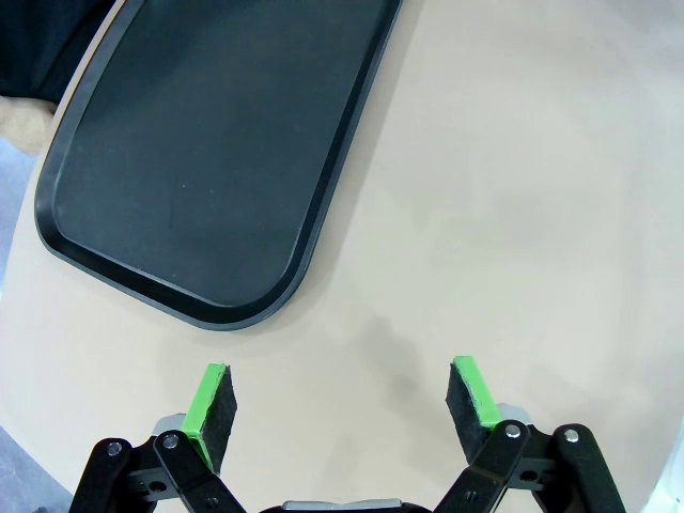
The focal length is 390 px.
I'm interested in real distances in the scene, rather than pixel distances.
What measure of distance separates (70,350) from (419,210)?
0.295m

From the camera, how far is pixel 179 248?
0.248 metres

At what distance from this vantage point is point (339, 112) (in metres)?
0.239

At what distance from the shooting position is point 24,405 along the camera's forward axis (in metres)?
0.269

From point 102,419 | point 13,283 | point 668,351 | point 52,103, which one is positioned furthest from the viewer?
point 52,103

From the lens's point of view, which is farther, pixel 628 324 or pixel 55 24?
pixel 55 24

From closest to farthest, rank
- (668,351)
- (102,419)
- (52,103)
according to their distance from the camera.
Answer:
(668,351), (102,419), (52,103)

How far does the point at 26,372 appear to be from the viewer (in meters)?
0.270

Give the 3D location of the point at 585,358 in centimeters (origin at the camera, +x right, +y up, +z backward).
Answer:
(15.5, -6.0, -20.6)

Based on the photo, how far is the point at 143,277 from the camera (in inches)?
9.83

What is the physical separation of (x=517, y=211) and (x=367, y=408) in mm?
153

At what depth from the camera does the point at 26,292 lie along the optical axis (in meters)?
0.276

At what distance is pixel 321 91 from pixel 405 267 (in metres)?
0.130

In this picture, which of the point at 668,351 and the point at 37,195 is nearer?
the point at 668,351

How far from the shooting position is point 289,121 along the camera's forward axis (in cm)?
24.4

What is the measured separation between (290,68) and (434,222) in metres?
0.147

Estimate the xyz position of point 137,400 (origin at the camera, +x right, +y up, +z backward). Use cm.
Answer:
(-15.1, -10.1, -24.8)

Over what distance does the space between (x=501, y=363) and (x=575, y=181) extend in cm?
12.7

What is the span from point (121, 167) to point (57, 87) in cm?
25.7

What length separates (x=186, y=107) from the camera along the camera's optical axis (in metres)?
0.258

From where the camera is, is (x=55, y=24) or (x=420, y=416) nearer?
(x=420, y=416)

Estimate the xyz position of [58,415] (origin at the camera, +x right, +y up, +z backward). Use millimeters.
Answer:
(-253, -135, -260)

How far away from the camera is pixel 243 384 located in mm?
237
